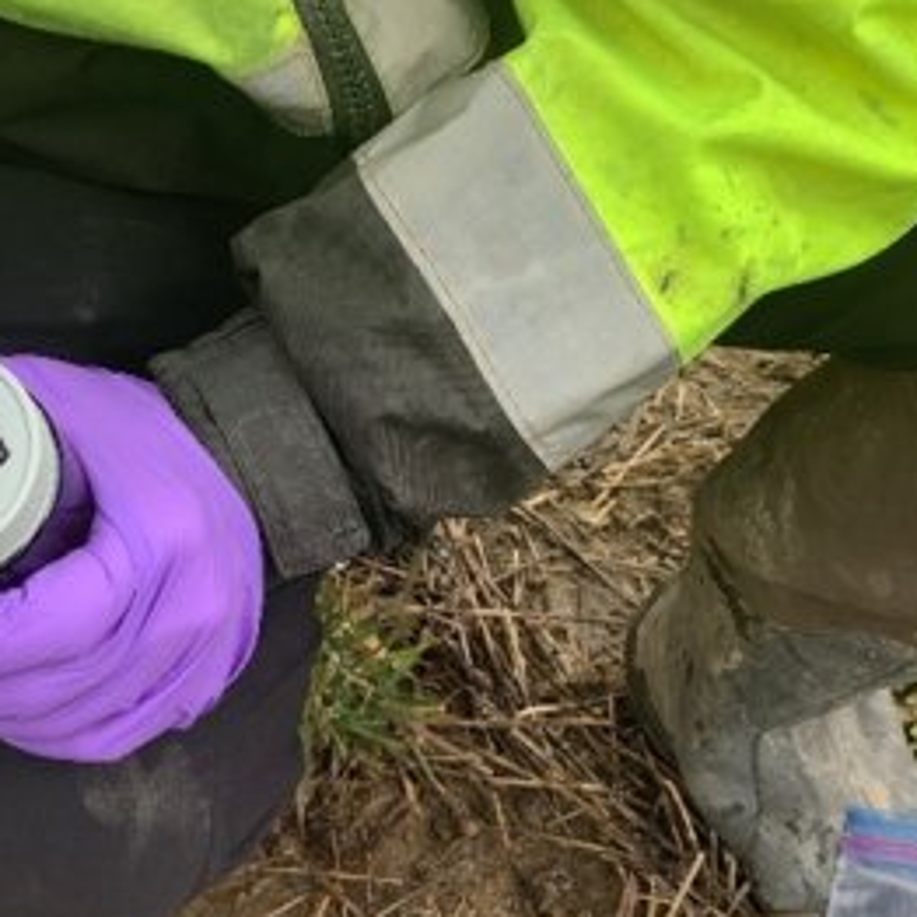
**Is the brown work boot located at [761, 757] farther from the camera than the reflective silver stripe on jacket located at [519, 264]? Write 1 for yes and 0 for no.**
1

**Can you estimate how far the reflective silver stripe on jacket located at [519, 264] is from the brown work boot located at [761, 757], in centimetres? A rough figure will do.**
34 centimetres

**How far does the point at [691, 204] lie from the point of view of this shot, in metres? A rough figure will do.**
0.94 metres

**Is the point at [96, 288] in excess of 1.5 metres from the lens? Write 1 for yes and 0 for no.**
0

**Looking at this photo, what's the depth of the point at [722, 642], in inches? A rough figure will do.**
47 inches

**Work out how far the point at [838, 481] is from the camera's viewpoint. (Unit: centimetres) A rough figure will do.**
112 centimetres

